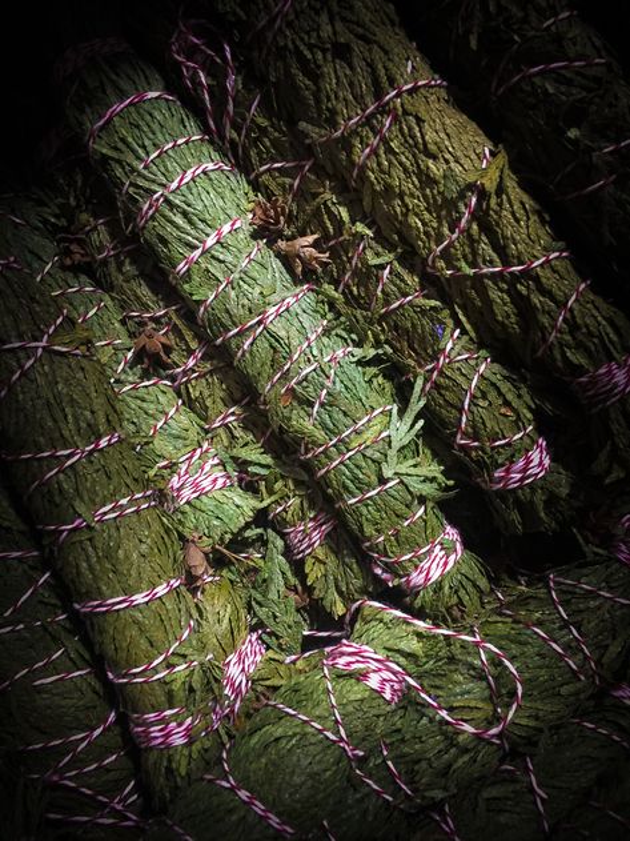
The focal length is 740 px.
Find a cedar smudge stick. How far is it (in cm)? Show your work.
Pixel: (275, 332)
Endpoints: (87, 64), (470, 604)
Size in the image = sqrt((470 - 87)^2 + (604 - 64)^2) = 662 px
Physical size: about 19.5 cm
Distance = focal length * physical size / size in the image = 740 * 19.5 / 662 = 21.8 cm
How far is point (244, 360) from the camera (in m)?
0.219
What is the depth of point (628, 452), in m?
0.203
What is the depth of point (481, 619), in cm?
22.1
